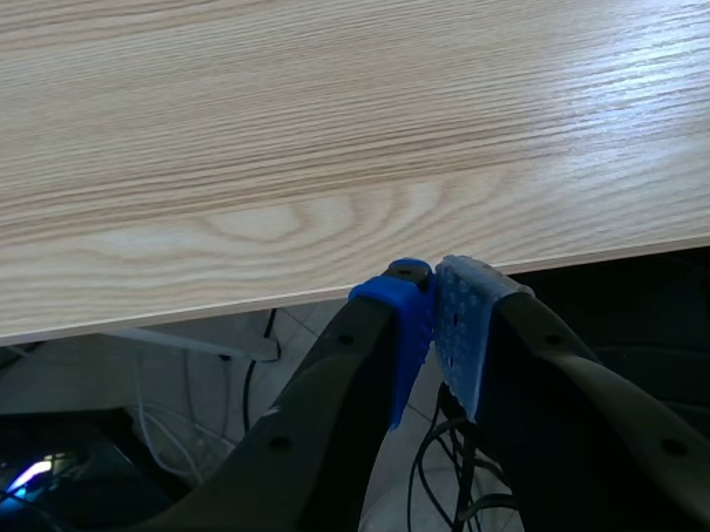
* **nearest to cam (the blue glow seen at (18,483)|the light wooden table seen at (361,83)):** the light wooden table
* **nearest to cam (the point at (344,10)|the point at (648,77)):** the point at (648,77)
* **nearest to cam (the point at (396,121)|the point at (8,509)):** the point at (396,121)
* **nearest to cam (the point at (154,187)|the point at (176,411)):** the point at (154,187)
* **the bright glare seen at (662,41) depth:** 0.189 metres
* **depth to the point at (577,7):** 0.198 metres
